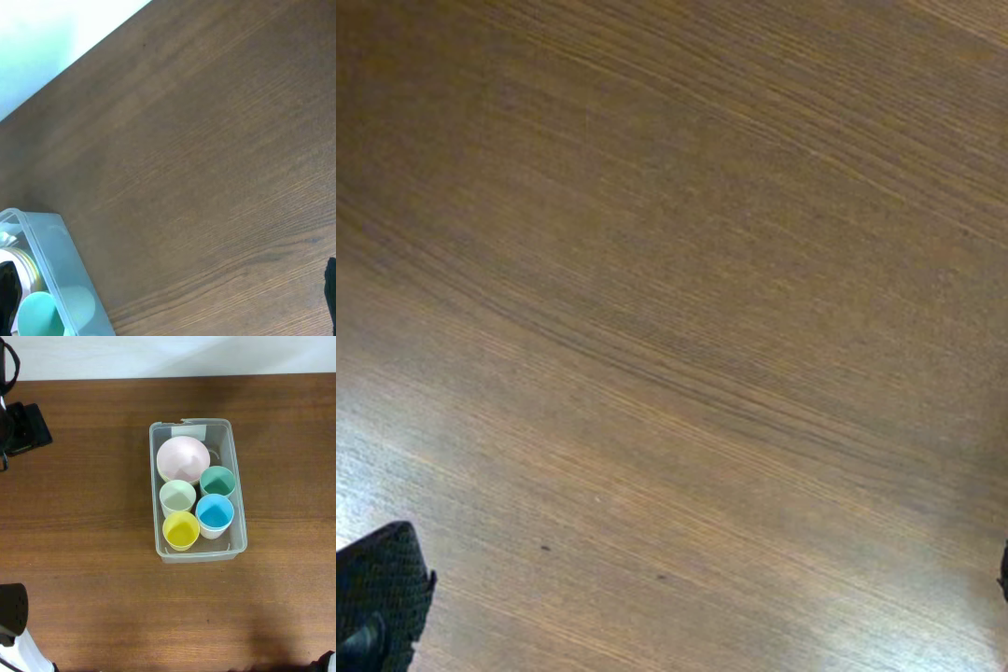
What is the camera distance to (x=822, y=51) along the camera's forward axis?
349 mm

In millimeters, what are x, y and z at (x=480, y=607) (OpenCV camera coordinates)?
(-125, 180, 410)

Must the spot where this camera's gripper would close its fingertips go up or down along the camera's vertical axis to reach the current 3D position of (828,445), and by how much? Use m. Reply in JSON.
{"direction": "down", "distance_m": 0.034}

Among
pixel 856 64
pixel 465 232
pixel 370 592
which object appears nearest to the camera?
pixel 370 592

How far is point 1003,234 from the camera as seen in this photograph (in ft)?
1.132

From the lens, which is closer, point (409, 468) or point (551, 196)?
point (551, 196)

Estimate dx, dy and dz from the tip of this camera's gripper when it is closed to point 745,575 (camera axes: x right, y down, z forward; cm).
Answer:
(4.1, 12.0, 29.0)

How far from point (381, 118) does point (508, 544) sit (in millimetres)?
280

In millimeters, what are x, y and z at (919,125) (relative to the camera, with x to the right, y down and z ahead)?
(146, -124, 346)

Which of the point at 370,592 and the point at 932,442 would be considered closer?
the point at 370,592

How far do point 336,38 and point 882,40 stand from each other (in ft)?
1.085

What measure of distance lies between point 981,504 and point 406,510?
0.369m

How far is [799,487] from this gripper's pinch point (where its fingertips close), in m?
0.296

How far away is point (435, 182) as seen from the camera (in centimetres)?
38.8

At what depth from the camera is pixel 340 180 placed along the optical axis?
39.6 cm

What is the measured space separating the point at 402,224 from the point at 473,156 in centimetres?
6.3

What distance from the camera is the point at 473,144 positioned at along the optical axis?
38.3 cm

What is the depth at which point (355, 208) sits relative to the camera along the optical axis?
0.396 meters

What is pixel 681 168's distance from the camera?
1.204 ft

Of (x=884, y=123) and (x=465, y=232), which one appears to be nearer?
(x=884, y=123)

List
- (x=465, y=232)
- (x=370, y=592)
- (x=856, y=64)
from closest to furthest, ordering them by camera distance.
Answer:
(x=370, y=592)
(x=856, y=64)
(x=465, y=232)

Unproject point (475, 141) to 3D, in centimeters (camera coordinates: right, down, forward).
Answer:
(-12.0, -12.0, 38.2)

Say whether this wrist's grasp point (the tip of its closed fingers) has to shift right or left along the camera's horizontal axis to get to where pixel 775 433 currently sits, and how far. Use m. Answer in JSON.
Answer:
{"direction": "right", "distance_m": 0.058}

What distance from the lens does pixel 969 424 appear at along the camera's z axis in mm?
358

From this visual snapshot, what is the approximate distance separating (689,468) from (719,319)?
0.095m

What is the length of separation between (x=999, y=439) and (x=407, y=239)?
15.29 inches

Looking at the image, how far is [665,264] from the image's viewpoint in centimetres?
37.4
